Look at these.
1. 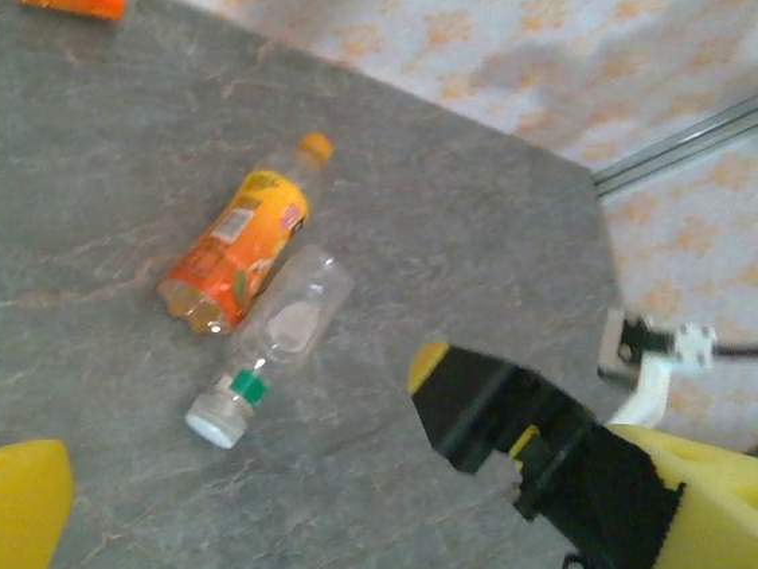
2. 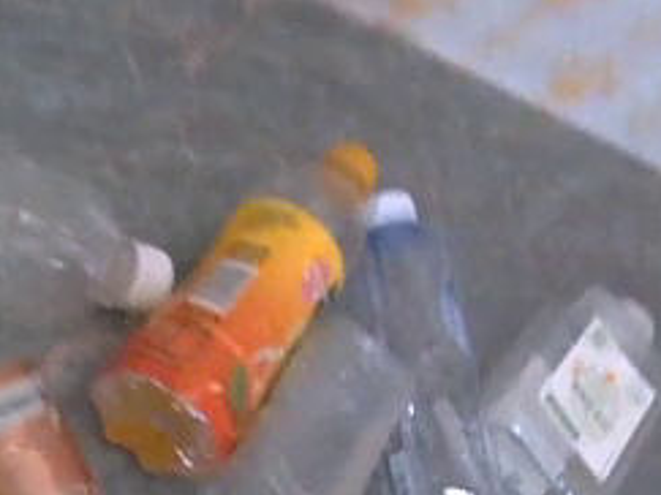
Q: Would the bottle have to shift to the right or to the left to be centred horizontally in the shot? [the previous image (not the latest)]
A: right
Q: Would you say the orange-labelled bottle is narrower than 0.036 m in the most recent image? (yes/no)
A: No
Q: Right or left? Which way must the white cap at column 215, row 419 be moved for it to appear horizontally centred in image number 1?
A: right
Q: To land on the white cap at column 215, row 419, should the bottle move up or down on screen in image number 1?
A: down
